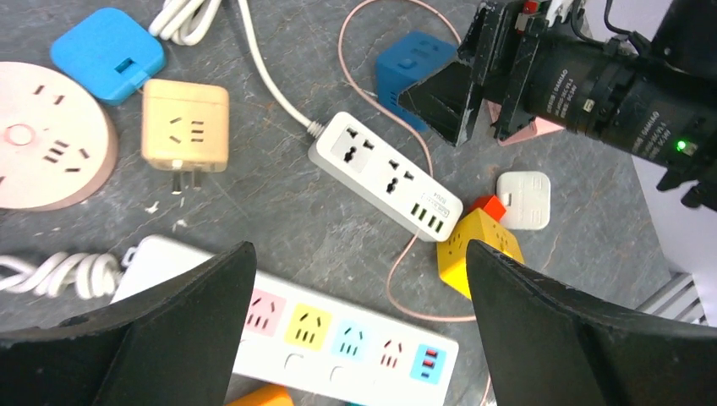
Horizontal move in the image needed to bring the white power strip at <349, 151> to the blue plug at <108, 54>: left.
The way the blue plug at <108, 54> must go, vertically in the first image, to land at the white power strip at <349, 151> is down.
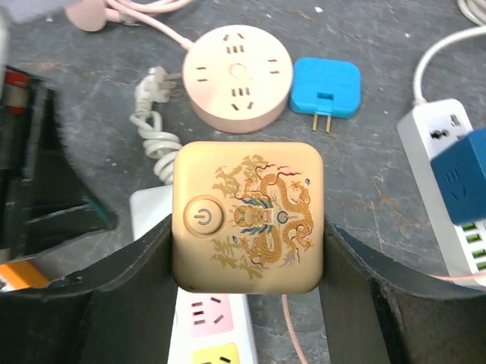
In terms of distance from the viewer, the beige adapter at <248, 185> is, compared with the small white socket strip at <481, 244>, closer.
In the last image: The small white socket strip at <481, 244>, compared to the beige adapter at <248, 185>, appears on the right side in the image.
